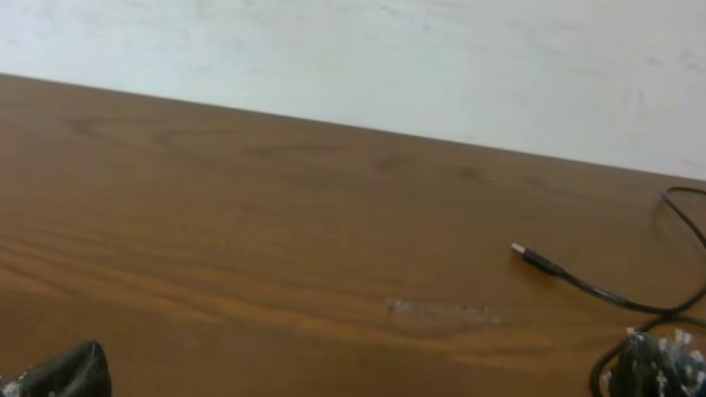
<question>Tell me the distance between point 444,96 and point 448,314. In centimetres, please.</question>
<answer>about 31.4 centimetres</answer>
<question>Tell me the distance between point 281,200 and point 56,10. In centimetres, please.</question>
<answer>about 37.7 centimetres</answer>
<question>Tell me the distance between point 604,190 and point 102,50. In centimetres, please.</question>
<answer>about 60.3 centimetres</answer>
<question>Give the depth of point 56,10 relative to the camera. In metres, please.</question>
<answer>about 0.579 metres</answer>
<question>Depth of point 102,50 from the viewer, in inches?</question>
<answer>about 23.5 inches</answer>
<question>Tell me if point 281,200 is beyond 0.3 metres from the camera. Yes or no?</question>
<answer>yes</answer>
